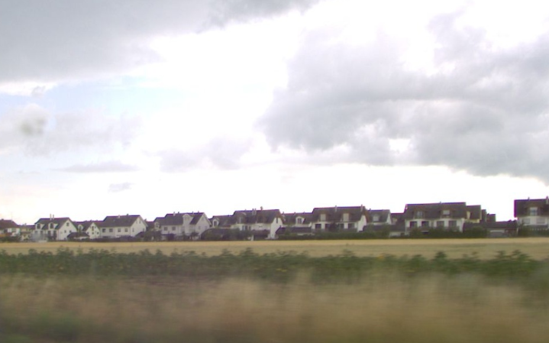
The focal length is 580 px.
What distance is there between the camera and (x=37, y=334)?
856cm

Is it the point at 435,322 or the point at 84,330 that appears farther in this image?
the point at 84,330

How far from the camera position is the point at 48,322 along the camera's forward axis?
28.6ft

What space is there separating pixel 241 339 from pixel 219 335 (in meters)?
0.54

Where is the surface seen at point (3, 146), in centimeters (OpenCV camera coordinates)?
(-150, -15, 306)

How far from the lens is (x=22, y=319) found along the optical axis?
30.1 feet

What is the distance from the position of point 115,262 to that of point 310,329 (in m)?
24.3

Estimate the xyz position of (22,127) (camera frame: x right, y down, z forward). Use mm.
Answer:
(-1417, -248, 3138)

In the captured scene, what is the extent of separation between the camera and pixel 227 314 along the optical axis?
25.8 ft

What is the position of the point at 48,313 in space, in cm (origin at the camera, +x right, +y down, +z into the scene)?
(-357, 214, 864)

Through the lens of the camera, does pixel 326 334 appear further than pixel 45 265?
No

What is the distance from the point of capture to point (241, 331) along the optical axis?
7488mm

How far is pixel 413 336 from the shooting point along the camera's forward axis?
680cm

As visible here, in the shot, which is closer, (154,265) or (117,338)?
(117,338)

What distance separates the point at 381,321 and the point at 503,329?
125 centimetres

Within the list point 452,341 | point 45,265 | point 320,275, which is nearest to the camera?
point 452,341

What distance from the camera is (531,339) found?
20.1 feet

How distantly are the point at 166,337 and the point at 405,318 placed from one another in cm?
315

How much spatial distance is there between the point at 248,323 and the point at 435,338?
7.32 ft

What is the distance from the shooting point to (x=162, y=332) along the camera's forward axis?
7910 millimetres

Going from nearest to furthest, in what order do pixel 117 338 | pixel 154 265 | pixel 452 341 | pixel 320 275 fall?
pixel 452 341 < pixel 117 338 < pixel 320 275 < pixel 154 265

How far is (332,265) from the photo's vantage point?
25275 mm

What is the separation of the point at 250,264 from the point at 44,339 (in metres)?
18.8
